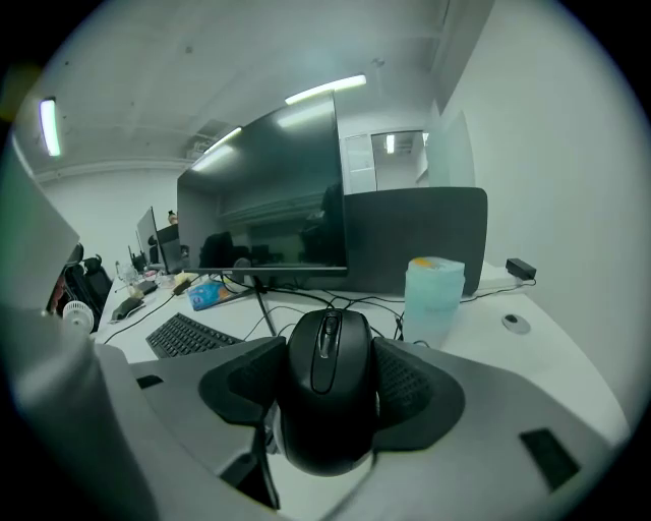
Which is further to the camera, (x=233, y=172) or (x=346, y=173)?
(x=346, y=173)

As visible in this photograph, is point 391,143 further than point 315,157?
Yes

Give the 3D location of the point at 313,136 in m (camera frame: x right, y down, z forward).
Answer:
(-0.029, -0.242, 0.251)

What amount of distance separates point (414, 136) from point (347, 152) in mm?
1426

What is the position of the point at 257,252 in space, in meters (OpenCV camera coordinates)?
(-0.173, -0.021, 0.357)

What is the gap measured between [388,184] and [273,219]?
3227 mm

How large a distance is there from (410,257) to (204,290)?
669 millimetres

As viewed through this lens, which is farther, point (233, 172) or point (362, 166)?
point (362, 166)

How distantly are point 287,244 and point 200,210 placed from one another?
14.78 inches

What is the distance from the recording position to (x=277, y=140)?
280mm

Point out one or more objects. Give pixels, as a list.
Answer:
- black mouse (328, 392)
- keyboard (190, 334)

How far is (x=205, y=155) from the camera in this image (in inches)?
14.27

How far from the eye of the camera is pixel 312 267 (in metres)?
0.307

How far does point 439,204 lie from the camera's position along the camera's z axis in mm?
270

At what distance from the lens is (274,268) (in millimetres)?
346

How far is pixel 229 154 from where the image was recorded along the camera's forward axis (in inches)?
13.04

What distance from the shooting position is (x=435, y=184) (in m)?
2.125

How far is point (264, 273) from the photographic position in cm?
35.9
